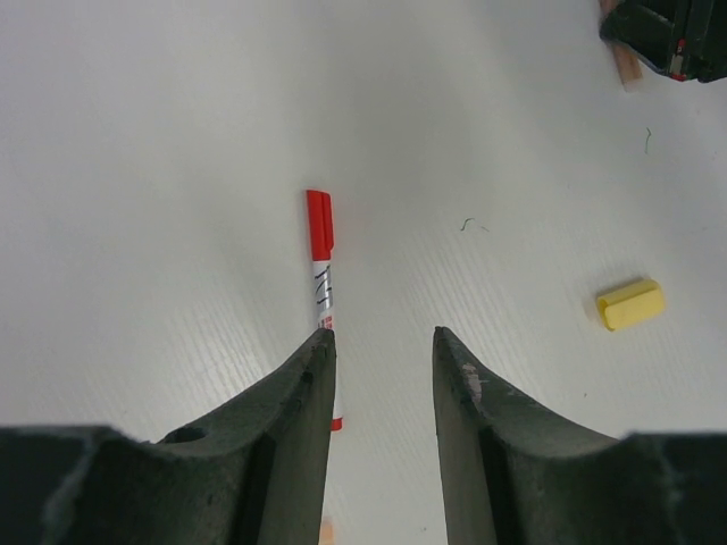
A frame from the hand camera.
[request] Find the distance between point column 290, row 99 and the camera. A rough figure will do.
[reply] 29 cm
[request] Depth reading at point column 334, row 154? A rough figure will do.
[reply] 29 cm
[request] Quick one: depth of point column 699, row 429? A rough figure will do.
[reply] 32 cm
[request] From where this photo was taken, how far away is point column 621, row 422? A rough figure will do.
[reply] 31 cm
[request] Camera distance of point column 255, row 237? A rough figure will do.
[reply] 29 cm
[request] Depth estimate for point column 486, row 246, please. A rough figure will do.
[reply] 30 cm
